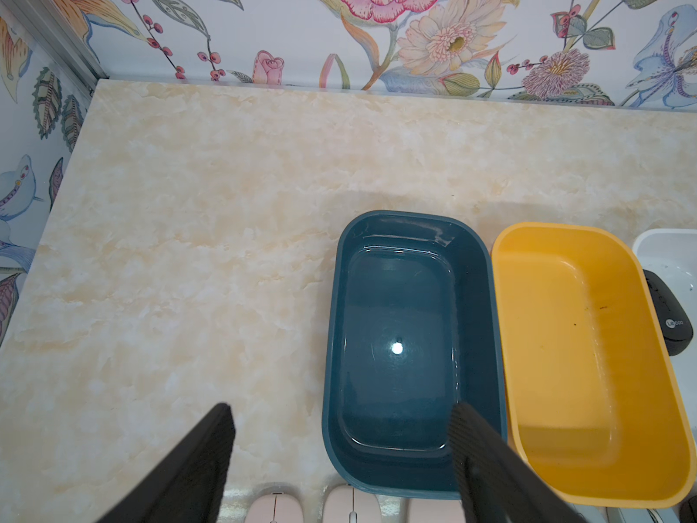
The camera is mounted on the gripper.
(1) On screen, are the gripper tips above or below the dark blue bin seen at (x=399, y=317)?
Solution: In the shot, the gripper tips are below the dark blue bin seen at (x=399, y=317).
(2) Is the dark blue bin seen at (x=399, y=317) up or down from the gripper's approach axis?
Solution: Move the gripper down.
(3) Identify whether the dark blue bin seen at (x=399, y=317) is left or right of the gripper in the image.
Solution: The answer is right.
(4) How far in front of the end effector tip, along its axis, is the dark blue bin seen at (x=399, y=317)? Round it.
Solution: Still 22 centimetres.
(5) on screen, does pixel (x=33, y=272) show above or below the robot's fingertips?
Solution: In the photo, pixel (x=33, y=272) is above the robot's fingertips.
